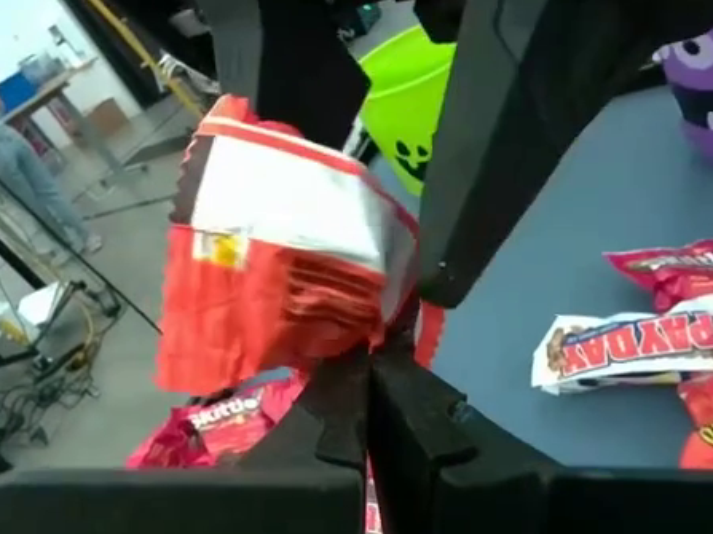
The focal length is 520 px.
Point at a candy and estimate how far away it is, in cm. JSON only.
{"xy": [630, 348], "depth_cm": 23.4}
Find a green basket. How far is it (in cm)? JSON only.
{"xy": [407, 64], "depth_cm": 48.4}
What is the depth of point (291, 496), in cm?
3.4
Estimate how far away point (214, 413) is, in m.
0.349
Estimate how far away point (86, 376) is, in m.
2.343
